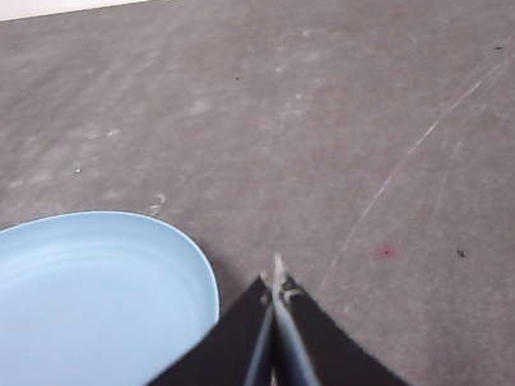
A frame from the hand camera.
The plate located at [24, 320]: how far in front of the fingers, along the direction the hand points, in centimetres?

About 14.4 centimetres

which direction should the robot hand go, and how much, to face the plate located at [24, 320] straight on
I need it in centimetres.

Left 13.3 centimetres, then down 10.9 centimetres

